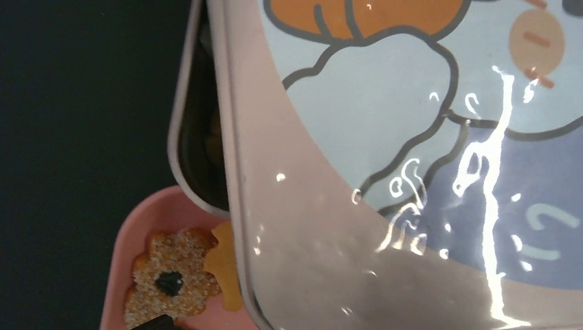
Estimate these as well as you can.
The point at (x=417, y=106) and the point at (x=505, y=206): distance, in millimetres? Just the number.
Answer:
30
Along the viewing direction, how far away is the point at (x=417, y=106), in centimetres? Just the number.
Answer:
6.5
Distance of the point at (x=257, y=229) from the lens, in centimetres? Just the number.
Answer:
6.5
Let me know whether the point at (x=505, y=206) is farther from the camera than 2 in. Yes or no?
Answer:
yes
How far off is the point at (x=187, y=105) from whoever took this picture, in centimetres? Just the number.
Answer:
7.8
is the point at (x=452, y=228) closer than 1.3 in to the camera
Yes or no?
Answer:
no
